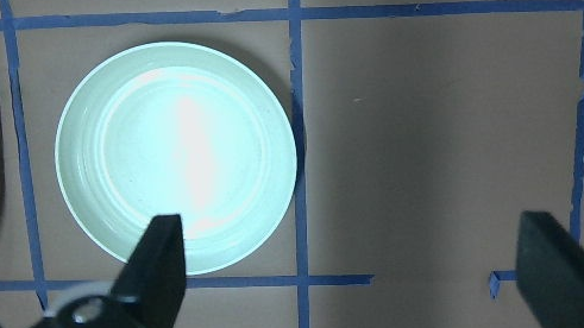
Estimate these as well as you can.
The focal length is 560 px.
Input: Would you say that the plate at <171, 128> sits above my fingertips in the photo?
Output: Yes.
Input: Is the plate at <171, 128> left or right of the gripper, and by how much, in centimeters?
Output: It comes to 13.3 centimeters left.
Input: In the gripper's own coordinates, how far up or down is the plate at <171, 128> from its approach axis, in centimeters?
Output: Move the gripper 5.4 centimeters down.
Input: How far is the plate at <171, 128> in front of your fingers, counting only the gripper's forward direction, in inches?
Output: Approximately 11.8 inches.
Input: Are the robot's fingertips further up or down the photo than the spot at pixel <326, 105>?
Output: In the photo, the robot's fingertips appear further down.
